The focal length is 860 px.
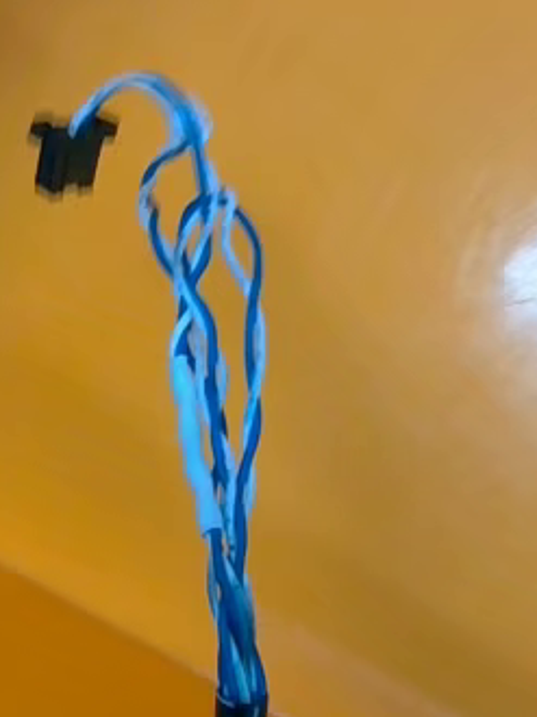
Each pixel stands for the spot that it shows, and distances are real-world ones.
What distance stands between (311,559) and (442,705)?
0.210 ft

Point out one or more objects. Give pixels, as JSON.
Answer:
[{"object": "blue-white cable", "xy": [222, 576]}]

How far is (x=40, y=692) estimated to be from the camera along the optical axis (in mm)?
178

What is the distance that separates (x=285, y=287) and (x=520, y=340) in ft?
0.19

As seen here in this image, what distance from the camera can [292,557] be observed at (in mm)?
215

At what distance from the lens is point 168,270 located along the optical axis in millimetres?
188

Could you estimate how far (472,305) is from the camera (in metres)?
0.20

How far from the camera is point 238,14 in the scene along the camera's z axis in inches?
7.07

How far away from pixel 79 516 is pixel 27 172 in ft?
0.26

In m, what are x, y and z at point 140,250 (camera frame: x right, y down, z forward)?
(-0.028, -0.023, 0.189)

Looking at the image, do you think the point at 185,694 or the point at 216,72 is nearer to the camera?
the point at 216,72

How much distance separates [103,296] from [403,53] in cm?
8.2

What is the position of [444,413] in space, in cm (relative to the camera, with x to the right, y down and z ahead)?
(4.3, 1.4, 21.1)

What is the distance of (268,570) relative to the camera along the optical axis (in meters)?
0.21

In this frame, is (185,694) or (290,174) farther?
(185,694)

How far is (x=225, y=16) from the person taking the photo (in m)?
0.18

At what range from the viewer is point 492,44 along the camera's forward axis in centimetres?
18.9
